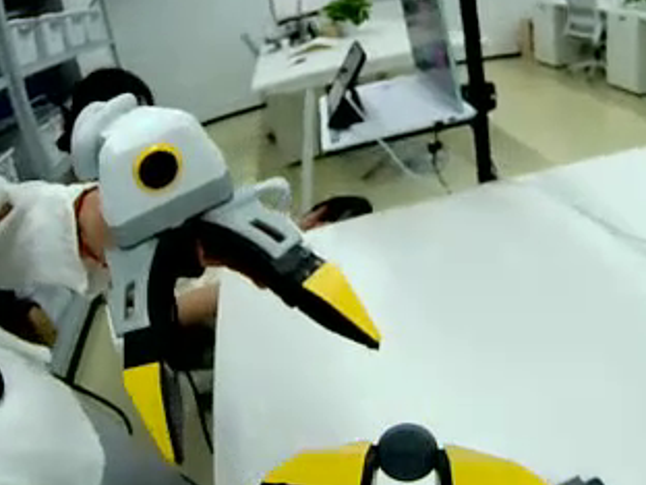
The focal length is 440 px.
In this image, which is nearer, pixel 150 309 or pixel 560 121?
pixel 150 309

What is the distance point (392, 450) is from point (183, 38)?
4671mm

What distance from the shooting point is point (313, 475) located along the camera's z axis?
81mm

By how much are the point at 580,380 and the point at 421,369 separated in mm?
160

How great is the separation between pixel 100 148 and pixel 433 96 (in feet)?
2.332

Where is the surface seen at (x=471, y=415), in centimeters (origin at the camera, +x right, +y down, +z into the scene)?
(13.0, 15.9, 36.2)

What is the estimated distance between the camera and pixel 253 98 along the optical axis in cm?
440.6

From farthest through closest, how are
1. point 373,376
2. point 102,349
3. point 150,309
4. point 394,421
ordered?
point 102,349 > point 373,376 > point 394,421 > point 150,309

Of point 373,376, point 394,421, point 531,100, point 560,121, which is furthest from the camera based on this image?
point 531,100

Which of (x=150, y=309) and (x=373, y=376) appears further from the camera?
(x=373, y=376)

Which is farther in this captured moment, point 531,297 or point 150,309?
point 531,297

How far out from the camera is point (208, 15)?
12.852 ft

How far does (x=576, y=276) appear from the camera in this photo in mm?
466

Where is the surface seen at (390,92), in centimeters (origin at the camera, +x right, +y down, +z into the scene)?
(13.5, -31.5, 87.7)

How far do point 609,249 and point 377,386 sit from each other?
353 mm

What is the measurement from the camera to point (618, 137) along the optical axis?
2.350 m

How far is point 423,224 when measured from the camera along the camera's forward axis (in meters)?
0.636

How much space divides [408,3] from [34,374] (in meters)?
0.880

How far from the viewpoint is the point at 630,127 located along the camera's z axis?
246.3 centimetres

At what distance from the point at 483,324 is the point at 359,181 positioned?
2.101 m

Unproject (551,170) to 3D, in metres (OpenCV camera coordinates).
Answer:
(0.396, -0.126, 0.687)

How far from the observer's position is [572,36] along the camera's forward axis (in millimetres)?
3471

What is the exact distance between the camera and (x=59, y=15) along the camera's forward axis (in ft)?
6.076
